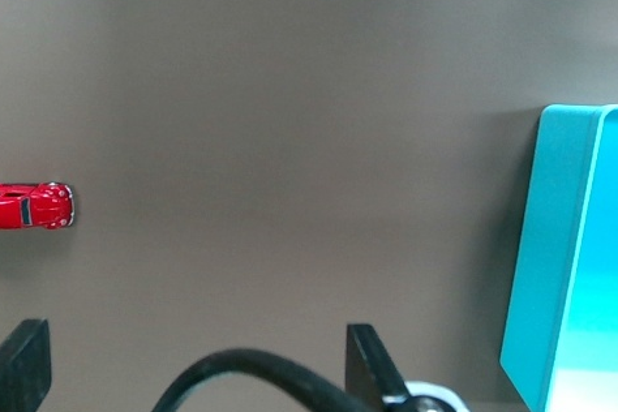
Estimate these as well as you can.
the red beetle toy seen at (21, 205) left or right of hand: left
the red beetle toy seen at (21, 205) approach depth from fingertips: 0.282 m
